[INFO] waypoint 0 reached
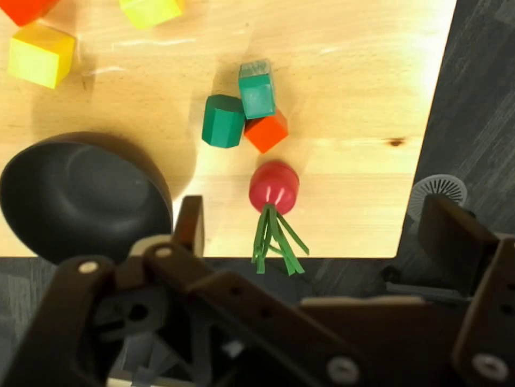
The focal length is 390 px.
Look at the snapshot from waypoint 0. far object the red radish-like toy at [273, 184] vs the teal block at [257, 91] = the red radish-like toy
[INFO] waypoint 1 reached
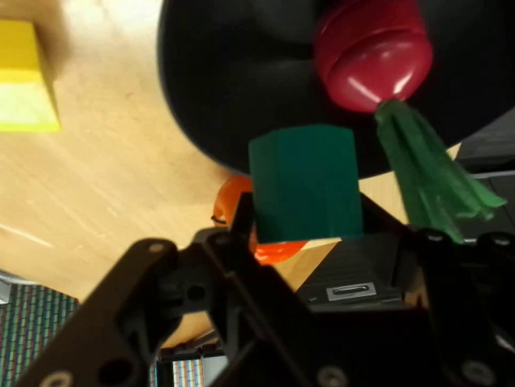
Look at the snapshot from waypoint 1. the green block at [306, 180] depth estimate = 5.5 inches
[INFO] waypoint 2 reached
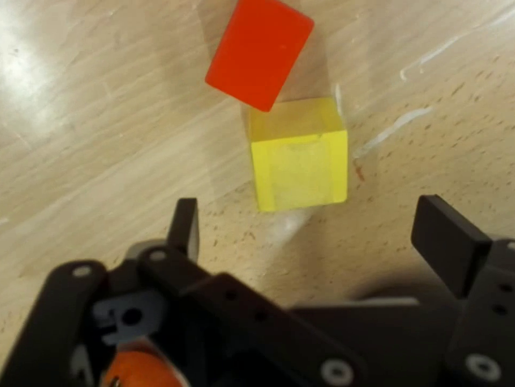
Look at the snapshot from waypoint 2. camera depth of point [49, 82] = 7.6 inches
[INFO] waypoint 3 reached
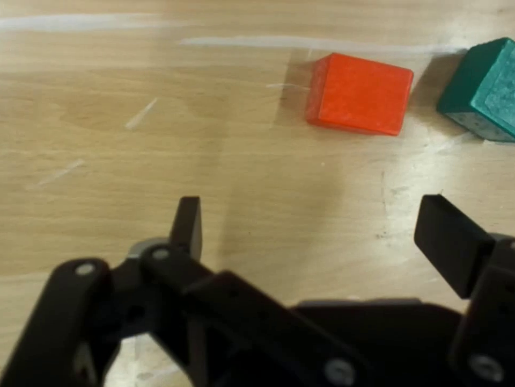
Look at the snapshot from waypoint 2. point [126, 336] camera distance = 4.4 inches
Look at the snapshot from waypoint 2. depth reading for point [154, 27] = 7.1 inches
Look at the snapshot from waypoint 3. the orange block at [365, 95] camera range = 6.6 inches
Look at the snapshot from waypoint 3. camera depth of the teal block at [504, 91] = 6.9 inches
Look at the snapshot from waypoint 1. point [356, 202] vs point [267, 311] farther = point [356, 202]
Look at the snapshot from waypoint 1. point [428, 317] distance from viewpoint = 3.5 inches
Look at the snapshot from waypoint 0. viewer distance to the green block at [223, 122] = 14.9 inches
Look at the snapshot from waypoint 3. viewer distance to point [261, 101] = 7.3 inches
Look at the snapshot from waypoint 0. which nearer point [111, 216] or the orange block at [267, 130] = the orange block at [267, 130]
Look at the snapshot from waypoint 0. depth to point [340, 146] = 16.3 inches
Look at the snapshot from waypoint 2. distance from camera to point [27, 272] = 9.4 inches
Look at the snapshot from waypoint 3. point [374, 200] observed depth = 7.8 inches
